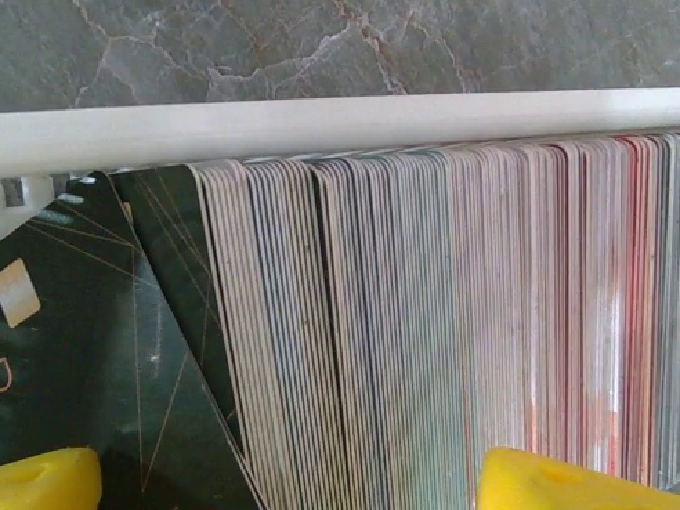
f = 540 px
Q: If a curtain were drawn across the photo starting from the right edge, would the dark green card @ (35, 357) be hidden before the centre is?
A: No
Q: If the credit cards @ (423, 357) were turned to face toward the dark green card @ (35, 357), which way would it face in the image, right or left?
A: Left
